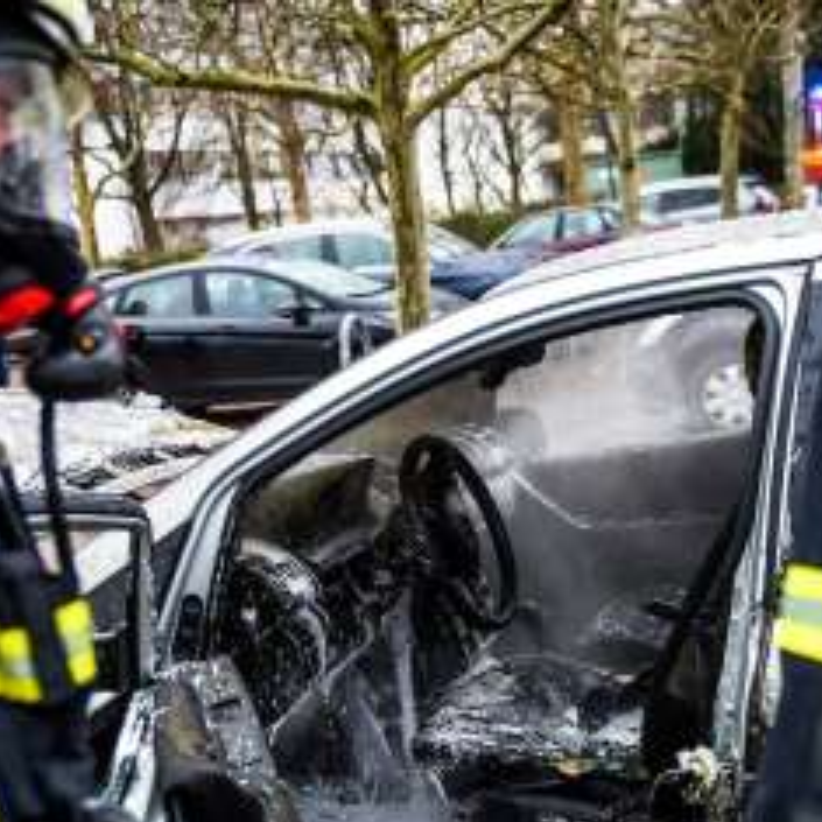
Give me the depth of the car door frame at x=466, y=355. Report lengths in feet. Answer: 11.9 feet
How far back from the lens is the point at x=383, y=701? Report lengths in feet. Answer: 14.3 feet
What depth does the camera see the point at x=543, y=491 at? Report lengths in feet. Answer: 14.4 feet
i need the depth for the point at x=323, y=494
Report lengths in feet. Answer: 14.2 feet
Along the viewing direction, how far away is the point at x=648, y=564? Report lengths in feet. Answer: 14.4 feet
How far off is the car door frame at x=466, y=355 from the point at x=543, y=491? Report lengths in feet. Answer: 2.6 feet
